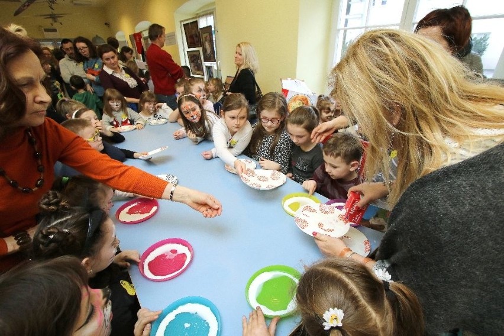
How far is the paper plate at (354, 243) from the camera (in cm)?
105.4
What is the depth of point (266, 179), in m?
1.529
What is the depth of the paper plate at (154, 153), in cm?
188.8
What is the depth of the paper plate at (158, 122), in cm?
306.7
